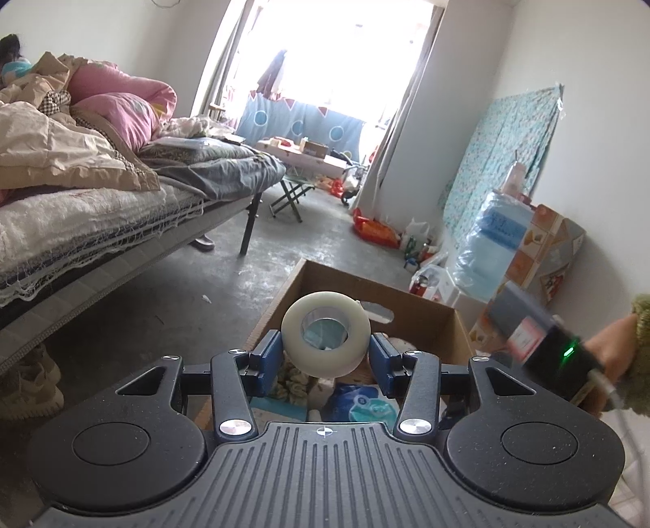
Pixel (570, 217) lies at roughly 83.5 centimeters from the camera.
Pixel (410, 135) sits 232.5 centimeters from the camera.
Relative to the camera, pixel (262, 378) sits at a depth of 9.9 centimeters.
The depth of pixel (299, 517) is 3.9 centimeters.
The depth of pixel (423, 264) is 221.5 centimeters.
